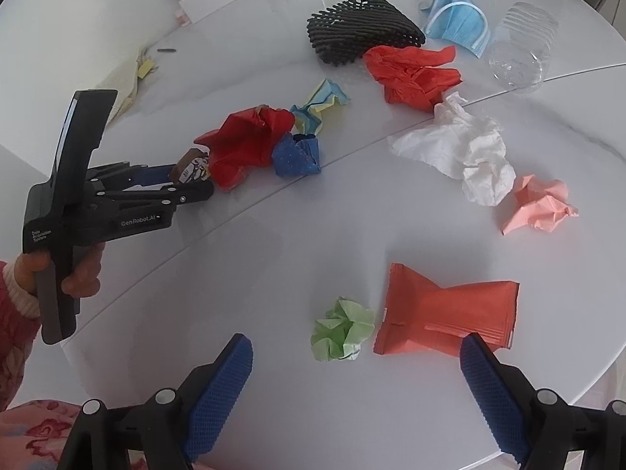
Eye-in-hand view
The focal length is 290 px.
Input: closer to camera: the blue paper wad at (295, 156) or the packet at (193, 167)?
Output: blue paper wad
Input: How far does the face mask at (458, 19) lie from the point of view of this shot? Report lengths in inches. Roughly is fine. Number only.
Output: 9
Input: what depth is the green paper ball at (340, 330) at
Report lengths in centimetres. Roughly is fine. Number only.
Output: 16
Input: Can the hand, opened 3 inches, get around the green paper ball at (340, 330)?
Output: yes
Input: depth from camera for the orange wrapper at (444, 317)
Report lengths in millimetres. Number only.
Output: 153
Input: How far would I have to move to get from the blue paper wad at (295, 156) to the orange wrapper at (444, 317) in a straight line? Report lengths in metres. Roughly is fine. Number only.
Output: 0.15
